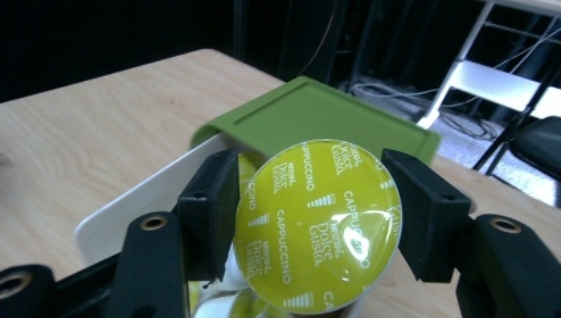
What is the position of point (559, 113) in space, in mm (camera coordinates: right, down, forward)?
(1247, -203, 1279)

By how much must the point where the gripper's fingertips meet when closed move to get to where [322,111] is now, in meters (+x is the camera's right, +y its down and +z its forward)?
(0.026, -0.045, 0.127)

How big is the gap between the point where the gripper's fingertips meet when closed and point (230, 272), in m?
0.103

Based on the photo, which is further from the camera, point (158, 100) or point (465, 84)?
point (465, 84)

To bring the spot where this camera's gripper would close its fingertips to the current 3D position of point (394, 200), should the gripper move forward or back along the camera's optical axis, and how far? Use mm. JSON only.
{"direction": "back", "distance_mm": 38}

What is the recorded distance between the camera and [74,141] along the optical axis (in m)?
0.353

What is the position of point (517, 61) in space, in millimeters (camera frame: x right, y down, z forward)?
(1285, -524, 1542)

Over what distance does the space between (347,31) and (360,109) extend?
1.572m

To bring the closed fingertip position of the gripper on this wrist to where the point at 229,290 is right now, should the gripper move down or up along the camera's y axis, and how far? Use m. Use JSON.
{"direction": "down", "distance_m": 0.080}

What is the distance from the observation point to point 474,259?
0.210 ft

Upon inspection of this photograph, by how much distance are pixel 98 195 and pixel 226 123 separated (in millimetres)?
190

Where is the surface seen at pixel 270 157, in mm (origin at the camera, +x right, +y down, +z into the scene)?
(-6, -1, 178)

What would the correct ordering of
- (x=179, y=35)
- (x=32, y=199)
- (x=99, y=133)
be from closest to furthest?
(x=32, y=199), (x=99, y=133), (x=179, y=35)

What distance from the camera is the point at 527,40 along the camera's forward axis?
147.3 cm

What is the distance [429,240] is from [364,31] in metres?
1.644

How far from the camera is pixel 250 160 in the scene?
21.5 cm

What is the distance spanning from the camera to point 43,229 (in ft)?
0.850

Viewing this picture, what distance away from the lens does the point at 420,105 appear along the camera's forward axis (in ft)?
6.132

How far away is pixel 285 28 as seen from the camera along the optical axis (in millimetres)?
1360

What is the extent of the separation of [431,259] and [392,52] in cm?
217.8

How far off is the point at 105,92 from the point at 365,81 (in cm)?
189.6

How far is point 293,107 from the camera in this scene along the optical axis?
236 mm

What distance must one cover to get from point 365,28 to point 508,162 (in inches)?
39.97

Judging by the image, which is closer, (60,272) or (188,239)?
(188,239)

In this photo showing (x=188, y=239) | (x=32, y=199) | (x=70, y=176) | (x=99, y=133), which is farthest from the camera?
(x=99, y=133)

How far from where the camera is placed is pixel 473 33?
4.620 feet

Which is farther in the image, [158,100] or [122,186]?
[158,100]
